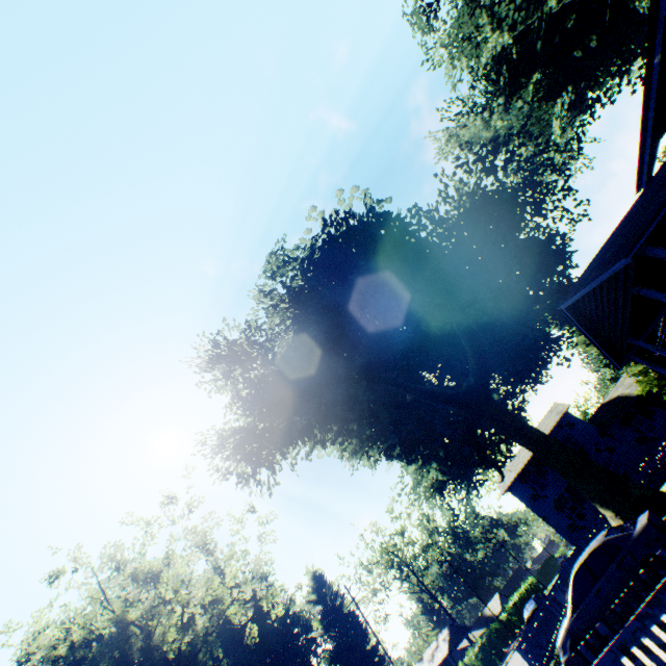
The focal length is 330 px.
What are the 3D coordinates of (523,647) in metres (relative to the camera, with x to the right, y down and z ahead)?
(8.21, 13.53, 14.31)

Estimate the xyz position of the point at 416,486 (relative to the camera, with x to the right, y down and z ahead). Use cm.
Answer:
(690, 1265, 2744)

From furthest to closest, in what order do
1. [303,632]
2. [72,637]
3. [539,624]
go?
[303,632]
[72,637]
[539,624]

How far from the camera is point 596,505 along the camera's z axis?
1812 centimetres

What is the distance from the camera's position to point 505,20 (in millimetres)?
26688

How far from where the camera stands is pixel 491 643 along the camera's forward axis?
1592 inches

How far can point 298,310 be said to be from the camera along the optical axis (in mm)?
21109

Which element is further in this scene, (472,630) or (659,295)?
(472,630)

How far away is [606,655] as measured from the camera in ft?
14.8

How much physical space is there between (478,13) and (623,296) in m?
30.3

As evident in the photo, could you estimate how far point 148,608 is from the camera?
884 inches

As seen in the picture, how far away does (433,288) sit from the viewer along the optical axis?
18.1 meters

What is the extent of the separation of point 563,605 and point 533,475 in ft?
47.6

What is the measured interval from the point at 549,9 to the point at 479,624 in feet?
324

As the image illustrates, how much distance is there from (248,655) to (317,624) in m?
13.7

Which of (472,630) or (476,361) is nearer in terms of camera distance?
(476,361)

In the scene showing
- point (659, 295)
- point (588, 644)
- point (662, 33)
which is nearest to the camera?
point (662, 33)

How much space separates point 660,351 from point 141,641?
1318 inches

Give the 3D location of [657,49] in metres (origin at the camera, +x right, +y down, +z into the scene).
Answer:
(4.40, -3.85, 4.52)

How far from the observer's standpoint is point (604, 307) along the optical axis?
502 inches

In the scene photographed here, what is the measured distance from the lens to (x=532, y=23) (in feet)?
84.1

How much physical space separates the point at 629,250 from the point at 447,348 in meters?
16.8

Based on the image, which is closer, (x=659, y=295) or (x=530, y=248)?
(x=659, y=295)
